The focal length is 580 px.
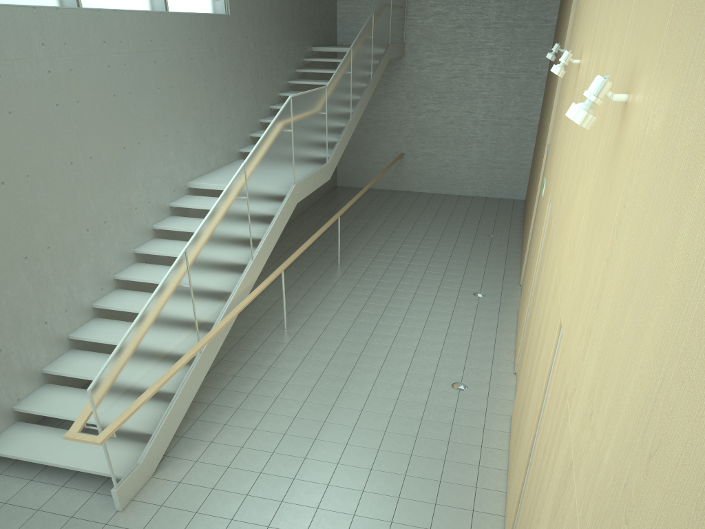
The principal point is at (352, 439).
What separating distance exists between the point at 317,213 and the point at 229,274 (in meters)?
7.23

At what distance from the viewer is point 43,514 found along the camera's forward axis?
16.0 ft

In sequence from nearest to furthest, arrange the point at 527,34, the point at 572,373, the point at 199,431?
1. the point at 572,373
2. the point at 199,431
3. the point at 527,34

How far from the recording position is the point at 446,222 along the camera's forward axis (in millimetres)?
12361

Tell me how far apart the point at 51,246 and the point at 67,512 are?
8.95 ft

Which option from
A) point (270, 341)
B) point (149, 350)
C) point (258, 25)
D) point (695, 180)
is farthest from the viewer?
point (258, 25)

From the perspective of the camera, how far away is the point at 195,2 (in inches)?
299

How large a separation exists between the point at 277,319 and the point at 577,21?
187 inches

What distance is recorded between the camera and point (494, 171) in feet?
45.5

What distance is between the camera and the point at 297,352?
736 centimetres

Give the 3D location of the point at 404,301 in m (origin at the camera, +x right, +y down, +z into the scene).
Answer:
(0.78, -2.08, 8.78)

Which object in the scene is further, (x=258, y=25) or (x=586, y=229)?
(x=258, y=25)

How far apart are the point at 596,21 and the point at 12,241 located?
16.5 feet

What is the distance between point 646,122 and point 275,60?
10.3 meters

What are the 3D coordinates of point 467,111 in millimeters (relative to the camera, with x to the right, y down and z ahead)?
(2626, -7476, 13321)

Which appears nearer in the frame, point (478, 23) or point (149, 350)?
point (149, 350)

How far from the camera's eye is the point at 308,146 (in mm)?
8008

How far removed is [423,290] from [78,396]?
5.43 meters

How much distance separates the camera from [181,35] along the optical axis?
24.1ft

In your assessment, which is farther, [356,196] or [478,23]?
[478,23]

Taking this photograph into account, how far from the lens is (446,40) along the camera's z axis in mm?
12685

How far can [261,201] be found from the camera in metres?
6.78

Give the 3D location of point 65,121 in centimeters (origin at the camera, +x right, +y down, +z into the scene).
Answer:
(-280, -310, 571)
